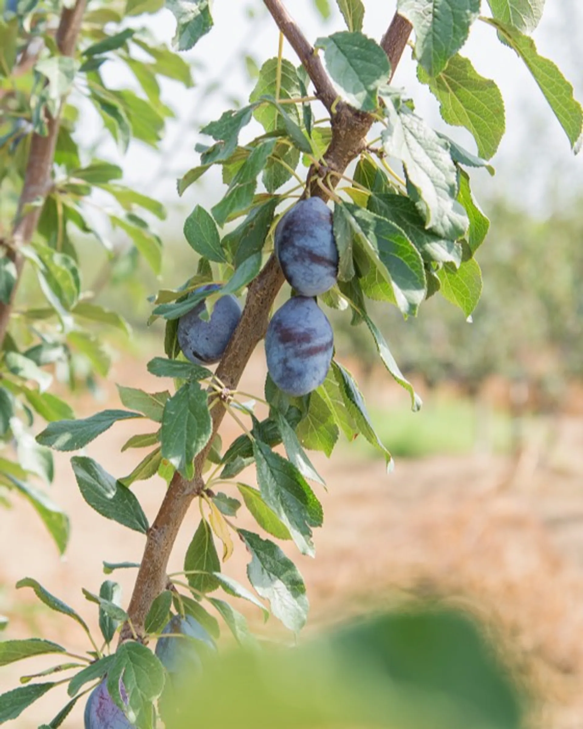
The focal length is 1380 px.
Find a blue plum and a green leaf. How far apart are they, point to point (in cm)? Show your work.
Blue plum: pixel (299, 346), depth ≈ 58.6 cm
Green leaf: pixel (425, 169), depth ≈ 55.8 cm
Offset across the image ≈ 8.8 cm
Depth offset = 58.6 − 55.8 = 2.8 cm
Straight-line distance = √(offset across the image² + depth offset²) = √(8.8² + 2.8²) = 9.2 cm
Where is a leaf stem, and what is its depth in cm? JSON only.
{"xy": [279, 66], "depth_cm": 63.4}
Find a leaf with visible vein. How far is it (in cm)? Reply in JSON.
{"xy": [469, 102], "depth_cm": 61.8}
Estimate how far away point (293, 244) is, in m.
0.571
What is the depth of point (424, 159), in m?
0.558
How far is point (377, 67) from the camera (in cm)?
55.4
